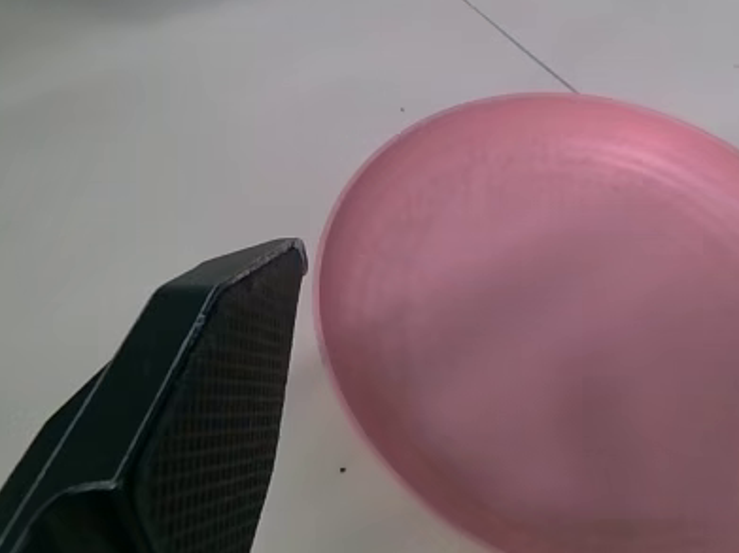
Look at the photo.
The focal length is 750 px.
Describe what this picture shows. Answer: A pink plate sits on a pale white surface, with a dark gripper finger beside it on the left.
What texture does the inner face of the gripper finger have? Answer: It has a fine grid of small raised or grooved squares.
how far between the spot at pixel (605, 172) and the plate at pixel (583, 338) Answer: About 83 mm
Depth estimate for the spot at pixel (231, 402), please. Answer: About 79 mm
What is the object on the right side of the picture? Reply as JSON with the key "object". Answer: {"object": "plate"}
